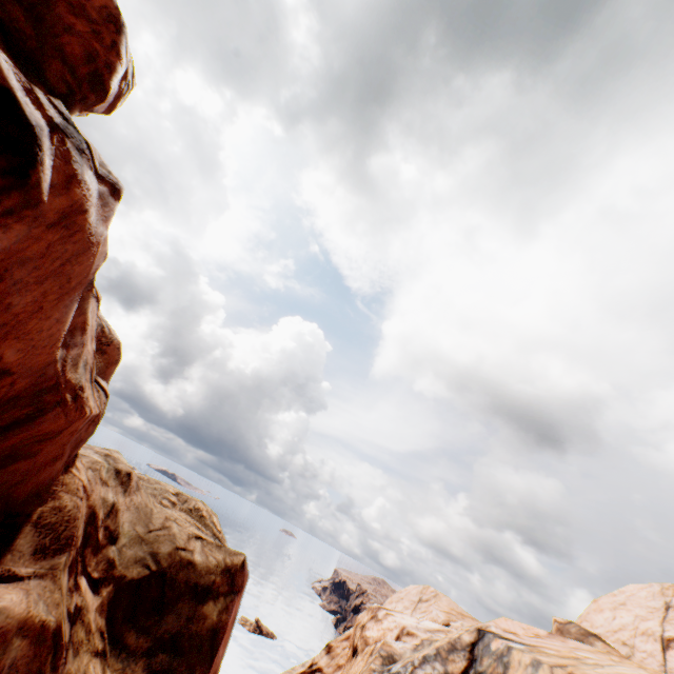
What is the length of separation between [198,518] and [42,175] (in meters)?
14.6

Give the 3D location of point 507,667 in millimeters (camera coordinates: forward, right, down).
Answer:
(17641, 8903, 17282)

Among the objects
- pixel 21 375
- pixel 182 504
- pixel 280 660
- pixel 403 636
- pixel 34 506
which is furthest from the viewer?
pixel 280 660

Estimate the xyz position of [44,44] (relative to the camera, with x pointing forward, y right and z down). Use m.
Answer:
(4.24, -3.68, -3.68)

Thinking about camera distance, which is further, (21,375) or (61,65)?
(21,375)

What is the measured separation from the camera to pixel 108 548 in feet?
28.5

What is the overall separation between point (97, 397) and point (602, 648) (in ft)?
161

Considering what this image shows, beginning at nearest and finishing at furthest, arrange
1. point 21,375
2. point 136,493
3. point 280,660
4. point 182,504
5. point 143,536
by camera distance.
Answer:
point 21,375 < point 143,536 < point 136,493 < point 182,504 < point 280,660

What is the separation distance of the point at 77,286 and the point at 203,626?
906 cm

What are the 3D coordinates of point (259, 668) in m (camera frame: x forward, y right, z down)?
(67.62, -15.53, 66.46)

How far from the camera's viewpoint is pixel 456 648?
20703mm

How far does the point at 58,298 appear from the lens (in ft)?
16.6

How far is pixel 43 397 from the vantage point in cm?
568

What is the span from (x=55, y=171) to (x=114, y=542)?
9485 millimetres

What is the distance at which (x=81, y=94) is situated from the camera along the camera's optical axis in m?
5.10

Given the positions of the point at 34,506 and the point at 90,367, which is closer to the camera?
the point at 34,506

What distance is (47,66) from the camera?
173 inches

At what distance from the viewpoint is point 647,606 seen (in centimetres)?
3503

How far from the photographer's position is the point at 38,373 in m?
5.54

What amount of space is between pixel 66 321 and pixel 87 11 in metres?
4.51

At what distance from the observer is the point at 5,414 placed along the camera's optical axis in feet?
17.2

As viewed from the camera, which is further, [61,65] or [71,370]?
[71,370]

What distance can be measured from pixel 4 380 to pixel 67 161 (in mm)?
3254
